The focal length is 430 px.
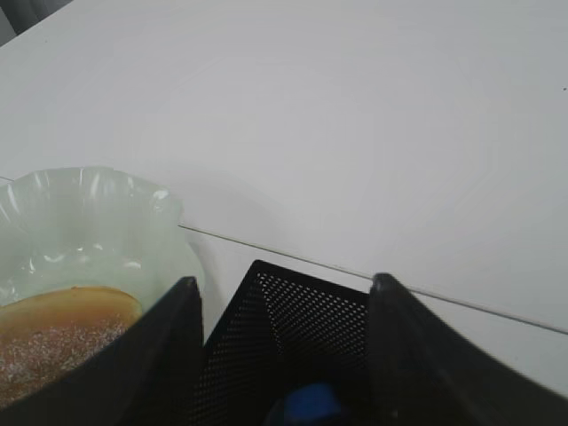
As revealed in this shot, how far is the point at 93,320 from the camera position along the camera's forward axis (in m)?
0.233

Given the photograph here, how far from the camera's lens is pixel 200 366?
0.375ft

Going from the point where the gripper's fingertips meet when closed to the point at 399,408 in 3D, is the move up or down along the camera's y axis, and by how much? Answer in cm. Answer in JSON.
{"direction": "down", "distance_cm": 2.0}

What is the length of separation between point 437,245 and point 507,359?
3.26 inches

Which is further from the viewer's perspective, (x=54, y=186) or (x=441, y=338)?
(x=54, y=186)

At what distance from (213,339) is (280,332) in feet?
0.182

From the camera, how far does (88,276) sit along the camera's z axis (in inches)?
12.52

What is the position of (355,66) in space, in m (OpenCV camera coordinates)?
(0.076, -0.142, 0.478)

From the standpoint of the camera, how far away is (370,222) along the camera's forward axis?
32.2 cm

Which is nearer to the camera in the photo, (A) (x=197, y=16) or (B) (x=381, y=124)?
(B) (x=381, y=124)

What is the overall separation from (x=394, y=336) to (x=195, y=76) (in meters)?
0.467

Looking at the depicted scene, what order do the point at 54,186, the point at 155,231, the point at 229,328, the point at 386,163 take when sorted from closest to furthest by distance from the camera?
the point at 229,328 < the point at 155,231 < the point at 54,186 < the point at 386,163

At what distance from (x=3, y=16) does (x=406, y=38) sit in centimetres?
111.8

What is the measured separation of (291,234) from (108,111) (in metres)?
0.284

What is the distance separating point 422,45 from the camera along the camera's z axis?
0.487 m

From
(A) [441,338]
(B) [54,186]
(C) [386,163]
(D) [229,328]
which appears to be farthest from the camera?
(C) [386,163]

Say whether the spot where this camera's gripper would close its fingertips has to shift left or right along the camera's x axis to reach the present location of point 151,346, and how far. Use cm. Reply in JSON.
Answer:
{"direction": "left", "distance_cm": 2.4}

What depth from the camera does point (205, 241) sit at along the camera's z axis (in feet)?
1.085

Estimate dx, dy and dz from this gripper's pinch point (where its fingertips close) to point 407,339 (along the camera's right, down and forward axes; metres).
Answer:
(0.025, 0.003, -0.034)

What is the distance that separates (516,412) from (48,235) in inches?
13.32

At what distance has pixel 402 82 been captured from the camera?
443 mm

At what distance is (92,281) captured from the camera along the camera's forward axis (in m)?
0.314

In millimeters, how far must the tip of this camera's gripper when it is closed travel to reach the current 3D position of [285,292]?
62

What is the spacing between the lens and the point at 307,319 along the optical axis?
0.188 m

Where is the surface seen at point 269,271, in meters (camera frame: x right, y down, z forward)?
(-0.007, 0.031, 0.177)

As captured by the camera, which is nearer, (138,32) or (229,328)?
(229,328)

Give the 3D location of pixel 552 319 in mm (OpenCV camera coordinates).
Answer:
(154, 71, 253)
